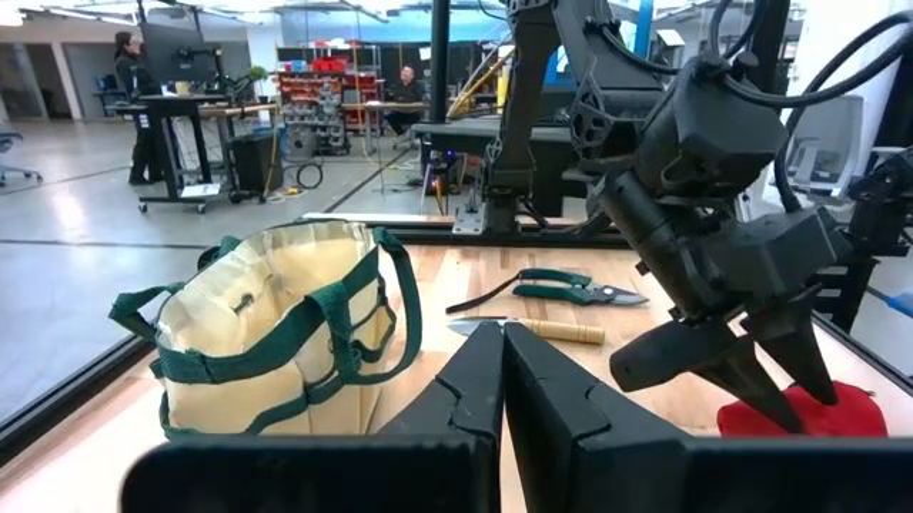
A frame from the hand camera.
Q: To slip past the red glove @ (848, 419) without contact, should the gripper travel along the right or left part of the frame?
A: left
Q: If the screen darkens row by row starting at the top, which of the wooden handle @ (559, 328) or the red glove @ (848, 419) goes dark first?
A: the wooden handle
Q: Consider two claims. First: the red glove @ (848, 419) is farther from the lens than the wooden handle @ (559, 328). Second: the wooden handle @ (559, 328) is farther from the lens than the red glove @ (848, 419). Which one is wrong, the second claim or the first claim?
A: the first claim
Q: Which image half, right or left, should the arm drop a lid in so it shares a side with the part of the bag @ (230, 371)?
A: left
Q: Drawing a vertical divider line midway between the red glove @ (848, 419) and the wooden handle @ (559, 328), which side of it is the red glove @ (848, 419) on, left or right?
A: right
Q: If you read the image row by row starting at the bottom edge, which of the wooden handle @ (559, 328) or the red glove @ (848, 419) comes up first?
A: the red glove
